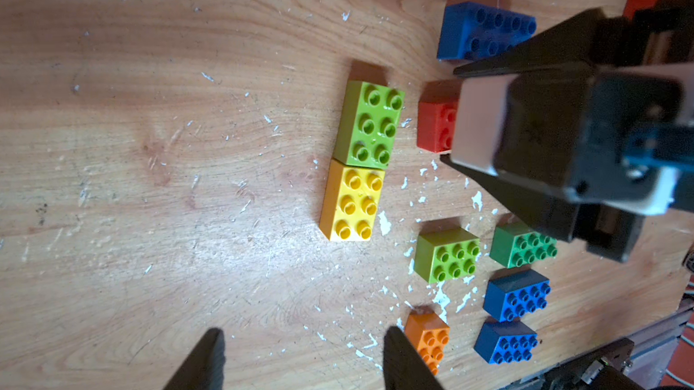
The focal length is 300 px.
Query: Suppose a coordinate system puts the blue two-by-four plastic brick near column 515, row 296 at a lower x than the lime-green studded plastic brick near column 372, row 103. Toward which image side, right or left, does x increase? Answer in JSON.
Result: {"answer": "left"}
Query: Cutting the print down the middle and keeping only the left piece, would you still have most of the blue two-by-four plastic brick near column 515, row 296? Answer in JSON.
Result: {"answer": "no"}
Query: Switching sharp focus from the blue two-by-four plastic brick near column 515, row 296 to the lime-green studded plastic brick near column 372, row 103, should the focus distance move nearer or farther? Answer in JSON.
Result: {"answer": "nearer"}
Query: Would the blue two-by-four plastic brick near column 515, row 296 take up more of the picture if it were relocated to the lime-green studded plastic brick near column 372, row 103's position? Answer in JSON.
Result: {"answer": "yes"}
